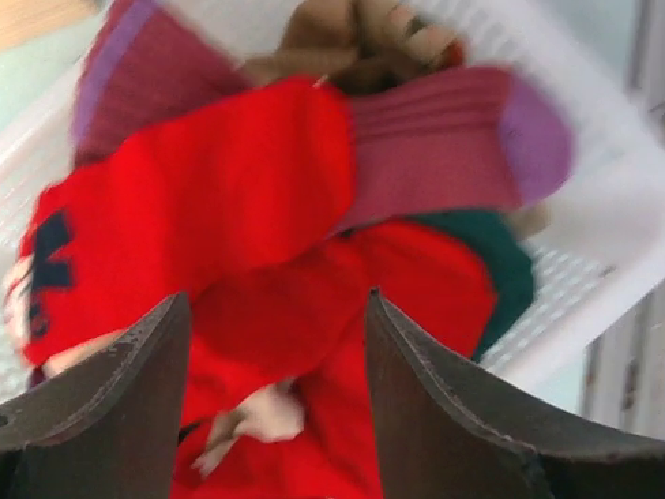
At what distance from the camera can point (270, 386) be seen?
26.4 cm

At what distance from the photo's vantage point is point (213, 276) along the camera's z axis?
270 mm

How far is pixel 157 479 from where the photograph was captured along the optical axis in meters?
0.104

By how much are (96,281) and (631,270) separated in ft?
0.796

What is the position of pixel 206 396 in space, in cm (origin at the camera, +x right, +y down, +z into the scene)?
(-5.3, 6.1, 24.0)

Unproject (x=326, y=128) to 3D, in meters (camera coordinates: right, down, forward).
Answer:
(-0.004, -0.057, 0.279)

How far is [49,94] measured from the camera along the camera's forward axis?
0.962 feet

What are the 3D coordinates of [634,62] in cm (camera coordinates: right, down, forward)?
(19.7, -12.3, 40.0)

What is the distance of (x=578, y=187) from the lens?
0.319 metres

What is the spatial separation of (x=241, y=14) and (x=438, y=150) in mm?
137

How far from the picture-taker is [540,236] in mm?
360

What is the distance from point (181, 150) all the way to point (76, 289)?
8.1 centimetres

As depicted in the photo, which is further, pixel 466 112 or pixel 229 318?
pixel 466 112

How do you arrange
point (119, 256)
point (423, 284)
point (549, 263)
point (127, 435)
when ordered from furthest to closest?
point (549, 263), point (423, 284), point (119, 256), point (127, 435)

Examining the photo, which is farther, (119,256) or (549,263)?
(549,263)

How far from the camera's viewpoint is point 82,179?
0.262 metres

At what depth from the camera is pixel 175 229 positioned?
0.832 feet

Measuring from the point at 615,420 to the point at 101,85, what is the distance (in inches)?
15.50

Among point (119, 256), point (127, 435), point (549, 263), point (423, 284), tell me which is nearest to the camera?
point (127, 435)

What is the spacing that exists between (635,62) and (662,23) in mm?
40

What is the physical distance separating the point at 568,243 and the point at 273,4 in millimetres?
215

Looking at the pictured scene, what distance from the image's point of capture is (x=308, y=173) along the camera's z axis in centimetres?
27.7

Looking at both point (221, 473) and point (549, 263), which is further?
point (549, 263)
